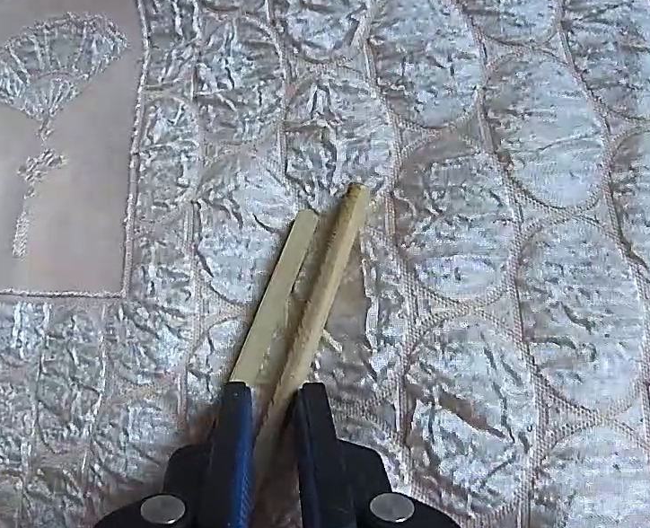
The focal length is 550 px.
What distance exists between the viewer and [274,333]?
0.135 m

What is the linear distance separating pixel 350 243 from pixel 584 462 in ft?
0.249

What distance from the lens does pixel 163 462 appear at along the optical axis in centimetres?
13.0

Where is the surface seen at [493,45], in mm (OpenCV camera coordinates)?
(47, -59, 139)

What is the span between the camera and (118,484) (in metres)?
0.131

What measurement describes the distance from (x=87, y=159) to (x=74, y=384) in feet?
0.257

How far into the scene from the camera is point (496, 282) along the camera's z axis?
0.406 feet

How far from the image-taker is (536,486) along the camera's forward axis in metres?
0.103

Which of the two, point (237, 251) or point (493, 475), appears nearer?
point (493, 475)

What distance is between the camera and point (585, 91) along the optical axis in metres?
0.129

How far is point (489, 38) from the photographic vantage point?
140 millimetres

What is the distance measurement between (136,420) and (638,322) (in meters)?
0.126

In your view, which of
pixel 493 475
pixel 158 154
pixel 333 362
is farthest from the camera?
pixel 158 154

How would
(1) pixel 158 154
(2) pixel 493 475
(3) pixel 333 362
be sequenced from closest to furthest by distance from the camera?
(2) pixel 493 475, (3) pixel 333 362, (1) pixel 158 154

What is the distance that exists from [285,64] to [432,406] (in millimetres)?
105

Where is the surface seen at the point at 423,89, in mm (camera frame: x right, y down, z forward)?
(27, -47, 144)

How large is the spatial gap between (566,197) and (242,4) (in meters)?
0.113

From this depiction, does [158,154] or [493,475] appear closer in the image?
[493,475]

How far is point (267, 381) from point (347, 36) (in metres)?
0.099

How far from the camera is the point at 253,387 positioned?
0.430 ft

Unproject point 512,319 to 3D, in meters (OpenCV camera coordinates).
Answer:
(0.042, 0.012, 0.119)

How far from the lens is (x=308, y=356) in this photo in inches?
5.11
